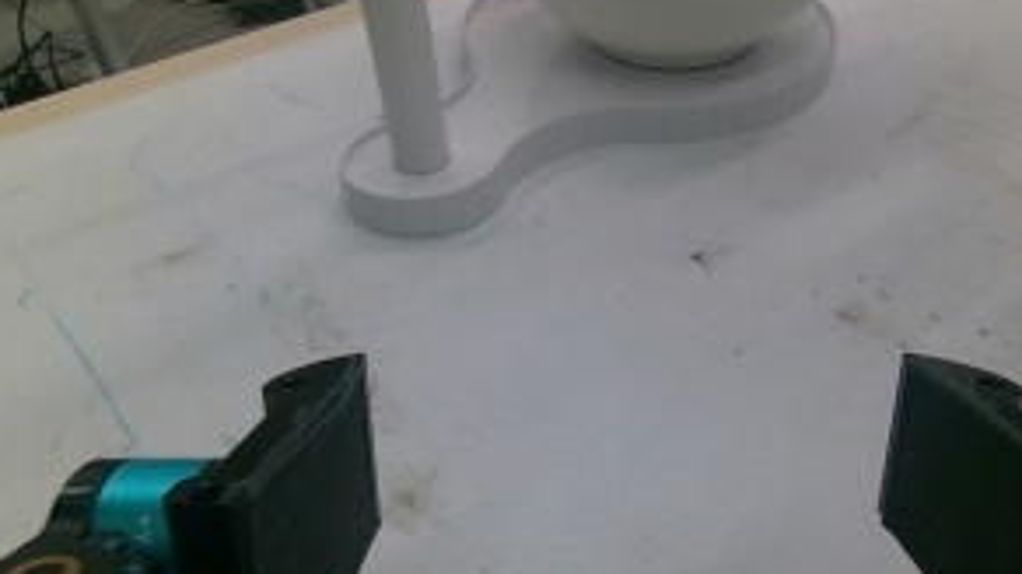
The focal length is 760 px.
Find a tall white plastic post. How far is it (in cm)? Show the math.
Position in the image: (418, 103)
Opposite edges: (379, 78), (437, 66)
Size in pixels = √((437 - 379)² + (78 - 66)²) = 59 px
True size ≈ 1.9 cm
Distance = focal length · true size / size in pixels = 760 · 1.9 / 59 = 24.5 cm
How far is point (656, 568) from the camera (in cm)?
17.3
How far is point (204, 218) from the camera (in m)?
0.27
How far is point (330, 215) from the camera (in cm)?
26.9
